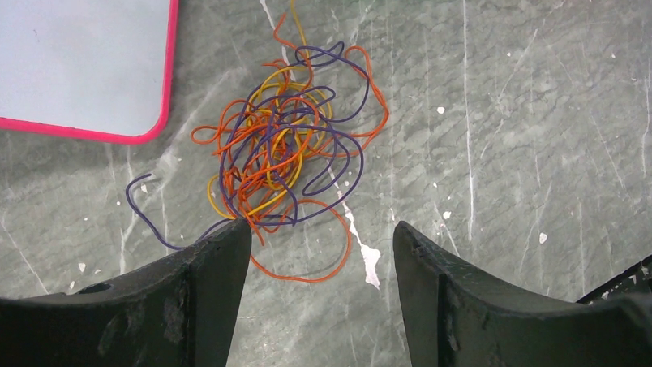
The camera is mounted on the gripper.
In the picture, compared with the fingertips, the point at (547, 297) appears lower.
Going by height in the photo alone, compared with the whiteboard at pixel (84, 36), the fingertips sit lower.
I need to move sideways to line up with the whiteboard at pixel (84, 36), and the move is 14.4 centimeters to the left.
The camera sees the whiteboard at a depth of 20.5 centimeters.
